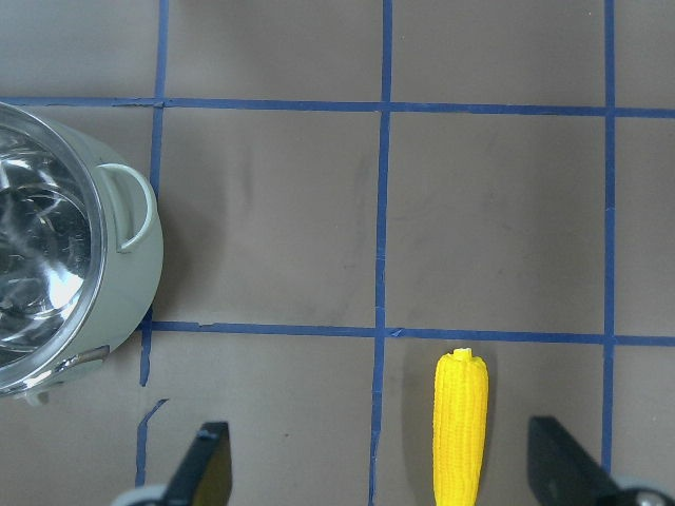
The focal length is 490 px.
> If you walked around to the far side and faced the camera, would the lid be on your left or right relative to the corn?
Right
> Were the corn moved across to the gripper's other side, would it appear right of the gripper in the image?
No
> Hooking the lid and towing it rightward across the picture would take it which way, toward the centre or away from the centre?
Toward the centre
